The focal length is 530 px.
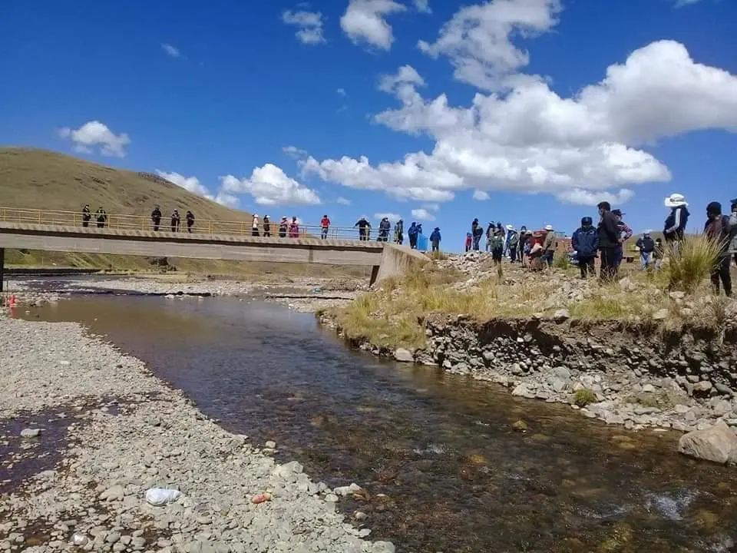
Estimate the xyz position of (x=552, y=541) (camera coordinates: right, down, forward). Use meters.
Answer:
(2.43, 3.50, 6.99)

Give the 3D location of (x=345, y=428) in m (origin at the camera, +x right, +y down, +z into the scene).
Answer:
(-0.48, 3.25, 11.26)

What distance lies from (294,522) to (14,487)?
13.7 feet

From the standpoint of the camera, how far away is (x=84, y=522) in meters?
6.70

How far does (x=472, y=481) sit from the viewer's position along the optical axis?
875 centimetres

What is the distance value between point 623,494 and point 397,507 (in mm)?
3663

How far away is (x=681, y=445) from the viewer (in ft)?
33.0

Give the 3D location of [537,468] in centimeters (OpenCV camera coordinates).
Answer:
(299, 339, 934)

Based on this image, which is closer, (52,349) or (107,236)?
(52,349)

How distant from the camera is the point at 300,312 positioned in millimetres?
37781

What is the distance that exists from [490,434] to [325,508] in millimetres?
4737

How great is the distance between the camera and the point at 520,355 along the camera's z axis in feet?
52.7

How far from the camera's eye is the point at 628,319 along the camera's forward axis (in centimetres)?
1378

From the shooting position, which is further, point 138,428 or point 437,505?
point 138,428

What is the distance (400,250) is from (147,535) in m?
34.3

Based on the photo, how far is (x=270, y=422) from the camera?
11586 mm

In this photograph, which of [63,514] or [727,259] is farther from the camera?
[727,259]

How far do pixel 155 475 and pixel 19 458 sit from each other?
2523 mm

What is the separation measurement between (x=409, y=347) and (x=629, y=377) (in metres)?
8.17

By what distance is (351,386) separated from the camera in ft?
49.7

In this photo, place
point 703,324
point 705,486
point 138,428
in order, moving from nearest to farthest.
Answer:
point 705,486
point 138,428
point 703,324

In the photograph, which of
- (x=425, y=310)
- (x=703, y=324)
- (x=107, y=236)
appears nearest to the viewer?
(x=703, y=324)

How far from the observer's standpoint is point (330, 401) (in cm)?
1345
